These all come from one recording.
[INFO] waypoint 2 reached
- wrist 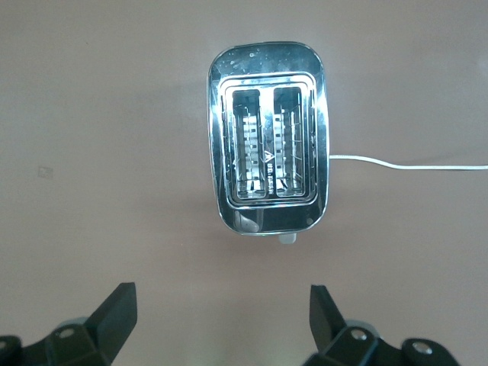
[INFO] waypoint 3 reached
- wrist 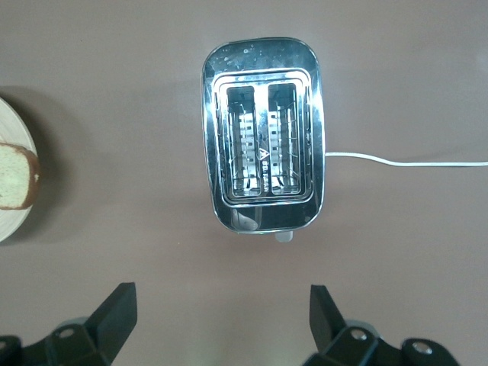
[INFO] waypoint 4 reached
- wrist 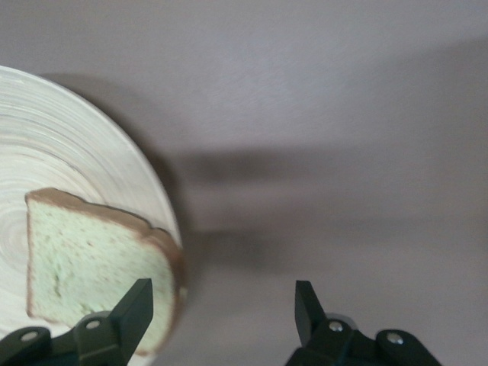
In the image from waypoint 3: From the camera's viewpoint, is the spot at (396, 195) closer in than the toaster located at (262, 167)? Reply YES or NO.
NO
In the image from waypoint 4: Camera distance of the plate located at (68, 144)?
0.236 m
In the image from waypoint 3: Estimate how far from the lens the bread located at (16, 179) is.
0.550 m
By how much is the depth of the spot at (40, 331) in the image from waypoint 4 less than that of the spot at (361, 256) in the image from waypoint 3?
0.487 m
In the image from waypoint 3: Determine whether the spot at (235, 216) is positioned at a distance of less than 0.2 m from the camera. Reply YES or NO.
NO
